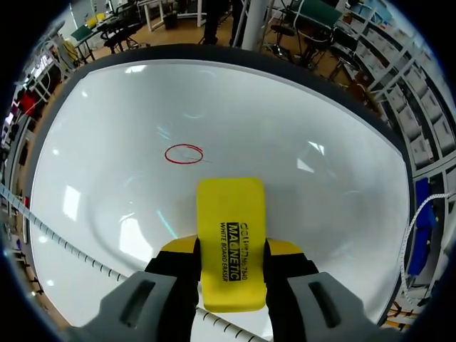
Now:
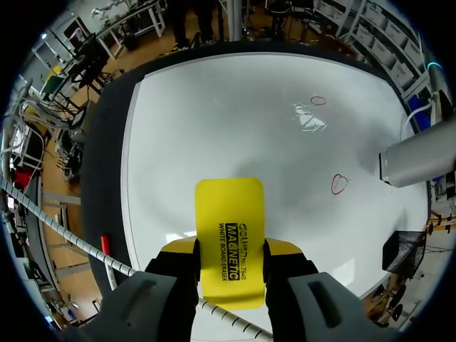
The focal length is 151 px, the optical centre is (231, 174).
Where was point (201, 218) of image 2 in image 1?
moved
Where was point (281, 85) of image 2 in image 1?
[146, 114]
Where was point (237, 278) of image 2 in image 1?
moved
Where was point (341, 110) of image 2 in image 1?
hidden
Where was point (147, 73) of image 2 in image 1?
[93, 69]
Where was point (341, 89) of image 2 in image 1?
[281, 141]
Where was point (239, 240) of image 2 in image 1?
moved
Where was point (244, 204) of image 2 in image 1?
moved
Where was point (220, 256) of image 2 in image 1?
moved
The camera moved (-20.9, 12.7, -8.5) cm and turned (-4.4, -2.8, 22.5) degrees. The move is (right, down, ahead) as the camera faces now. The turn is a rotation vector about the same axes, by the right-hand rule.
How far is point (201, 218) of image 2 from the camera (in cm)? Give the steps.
Same point in image 1: it moved, so can't triangulate
Estimated depth ≈ 9.5 cm
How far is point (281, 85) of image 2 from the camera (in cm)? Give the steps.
Same point in image 1: (146, 114)
Lens distortion: too large to triangulate
Estimated depth ≈ 23.3 cm
